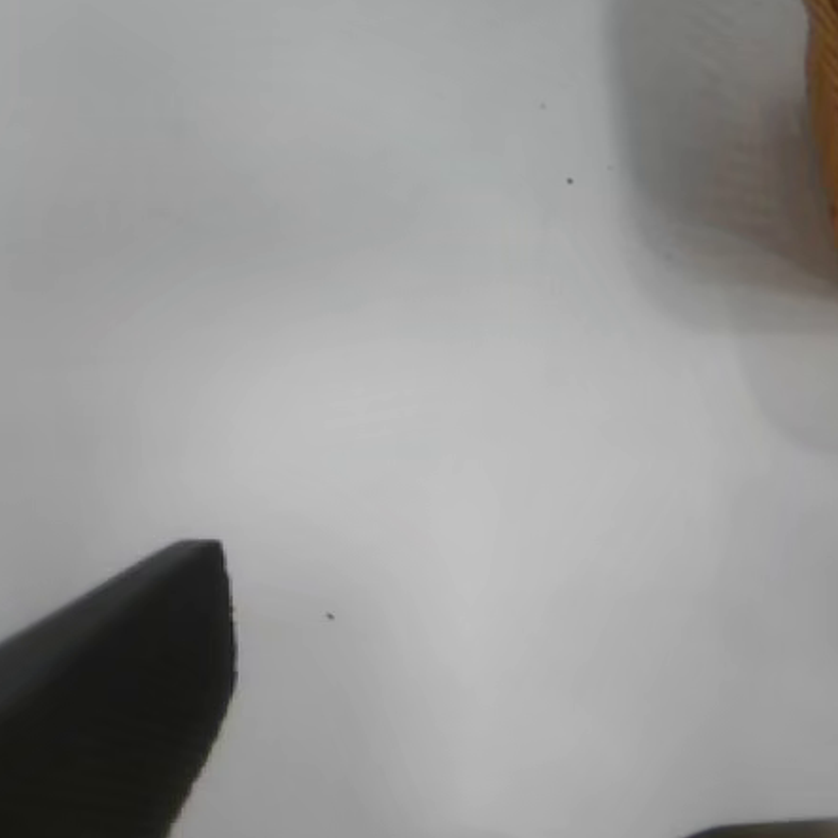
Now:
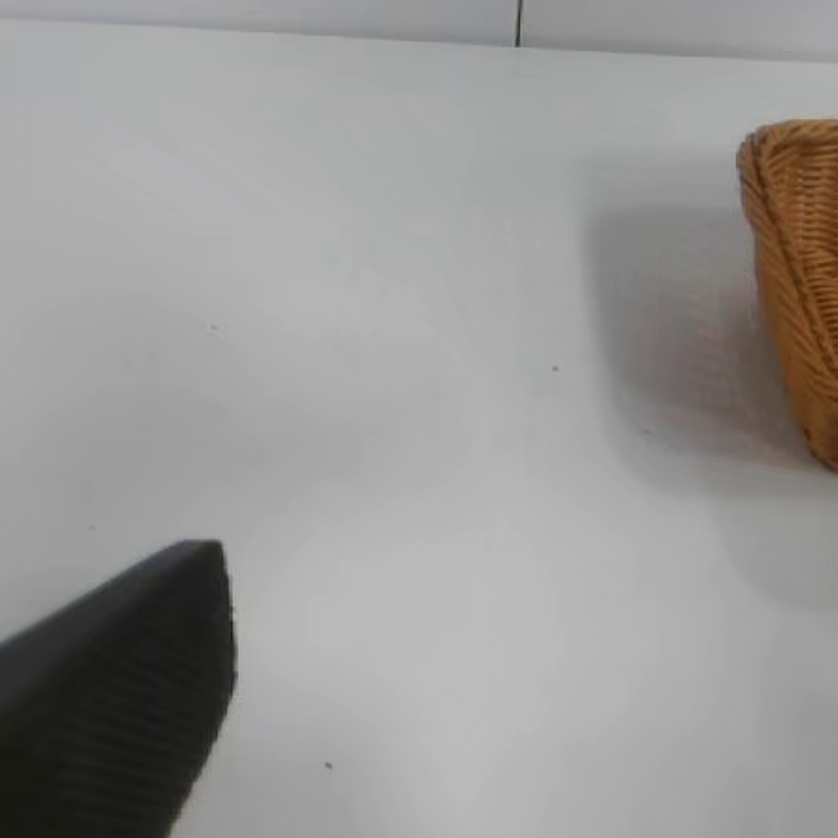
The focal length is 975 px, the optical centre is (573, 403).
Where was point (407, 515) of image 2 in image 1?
[406, 346]
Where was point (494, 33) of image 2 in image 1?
out of view
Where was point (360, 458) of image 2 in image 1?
[353, 280]
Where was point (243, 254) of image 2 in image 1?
[211, 27]
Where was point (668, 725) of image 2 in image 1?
[683, 578]
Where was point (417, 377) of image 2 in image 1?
[415, 184]
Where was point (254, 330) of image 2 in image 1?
[228, 123]
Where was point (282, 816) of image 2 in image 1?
[282, 666]
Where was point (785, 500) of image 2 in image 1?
[820, 335]
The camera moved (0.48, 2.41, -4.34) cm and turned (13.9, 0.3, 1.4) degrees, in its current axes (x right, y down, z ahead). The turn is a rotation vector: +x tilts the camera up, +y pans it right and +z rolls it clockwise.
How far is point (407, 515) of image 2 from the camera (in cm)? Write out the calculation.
In image 1: (406, 346)
Lens distortion: small
With the camera's turn undone = (406, 346) rotated by (-13.9, -0.3, -1.4) degrees = (400, 589)
Disparity in y = 589 - 515 = 74 px
Pixels from centre = 589 - 403 = 186 px
Depth = (focal length × move down - pixels from centre × move ahead) / disparity = (975 × 2.41 - 186 × (-4.34)) / 74 = (2349.75 - (-807.24)) / 74 = 3156.99 / 74 = 42.7 cm
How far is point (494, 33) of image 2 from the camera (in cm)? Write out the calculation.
In image 1: out of view, so can't triangulate
Depth by eye ≈ 66.9 cm
